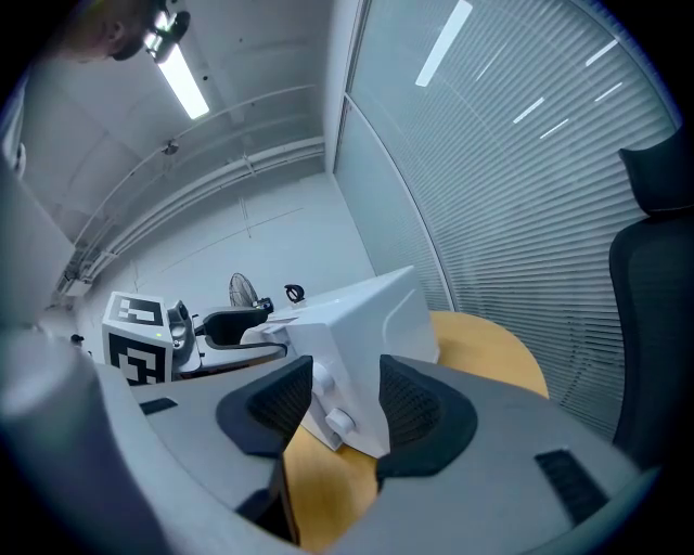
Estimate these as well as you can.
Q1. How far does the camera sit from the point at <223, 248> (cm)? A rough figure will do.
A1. 196 cm

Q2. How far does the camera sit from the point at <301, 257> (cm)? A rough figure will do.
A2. 203 cm

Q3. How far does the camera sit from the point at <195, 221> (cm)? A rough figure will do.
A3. 193 cm

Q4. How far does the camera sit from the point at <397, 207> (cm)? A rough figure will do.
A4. 105 cm

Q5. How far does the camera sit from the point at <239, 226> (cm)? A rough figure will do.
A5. 202 cm

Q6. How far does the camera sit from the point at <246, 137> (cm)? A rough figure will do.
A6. 178 cm

